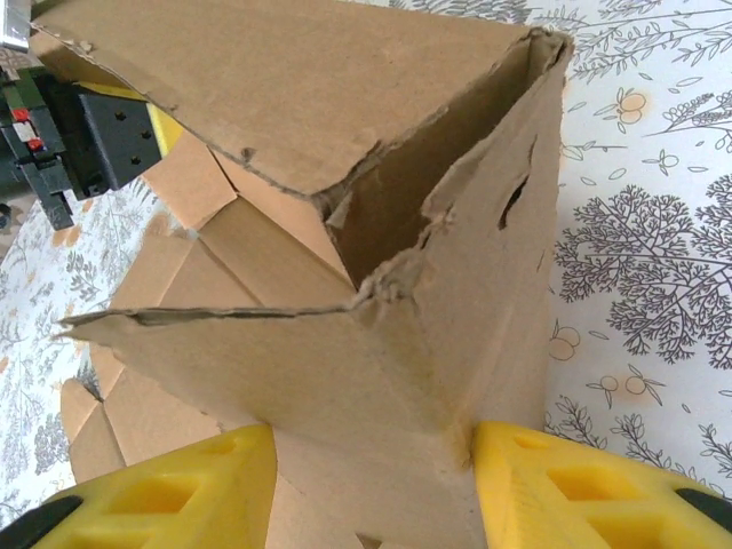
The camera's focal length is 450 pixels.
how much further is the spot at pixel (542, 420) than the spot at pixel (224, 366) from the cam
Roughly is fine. 10 centimeters
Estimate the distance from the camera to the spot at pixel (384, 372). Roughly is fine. 6 centimeters
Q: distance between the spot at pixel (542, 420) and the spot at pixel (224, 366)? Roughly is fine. 14 centimeters
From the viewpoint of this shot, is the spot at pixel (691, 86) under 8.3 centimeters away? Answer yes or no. no
